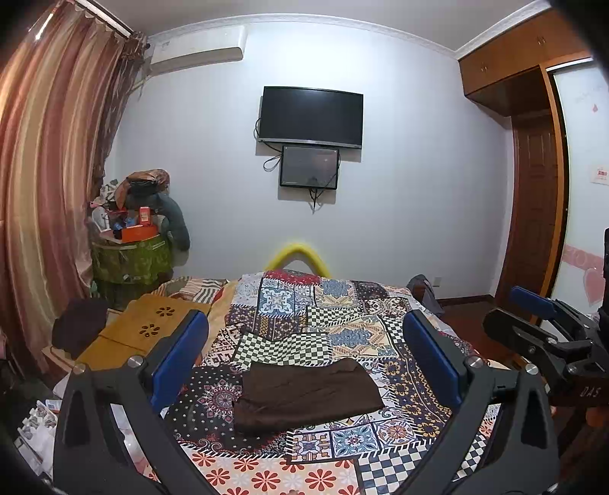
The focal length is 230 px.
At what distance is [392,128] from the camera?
5.111 feet

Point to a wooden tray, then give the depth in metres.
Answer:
(148, 331), 0.606 metres

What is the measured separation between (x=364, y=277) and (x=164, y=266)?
1.544m

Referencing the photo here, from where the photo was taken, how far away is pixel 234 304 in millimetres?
808

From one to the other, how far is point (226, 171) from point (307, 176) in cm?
59.4

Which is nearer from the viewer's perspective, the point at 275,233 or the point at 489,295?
the point at 275,233

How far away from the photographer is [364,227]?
67.97 inches

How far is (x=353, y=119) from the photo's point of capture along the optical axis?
147.7 cm

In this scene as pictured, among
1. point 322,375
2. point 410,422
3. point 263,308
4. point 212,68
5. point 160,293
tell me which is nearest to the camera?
point 410,422

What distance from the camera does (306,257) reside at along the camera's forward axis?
68.19 inches

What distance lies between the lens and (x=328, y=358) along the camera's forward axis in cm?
52.4

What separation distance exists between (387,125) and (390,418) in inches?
71.38

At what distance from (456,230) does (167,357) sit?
7.267ft

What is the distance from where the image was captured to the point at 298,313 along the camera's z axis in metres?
0.799

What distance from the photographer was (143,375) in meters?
0.061

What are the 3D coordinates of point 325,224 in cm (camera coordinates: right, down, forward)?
(14.3, -15.6, 170.4)

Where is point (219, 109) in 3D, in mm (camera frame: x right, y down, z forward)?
(-653, -1022, 1467)

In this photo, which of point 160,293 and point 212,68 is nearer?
point 160,293
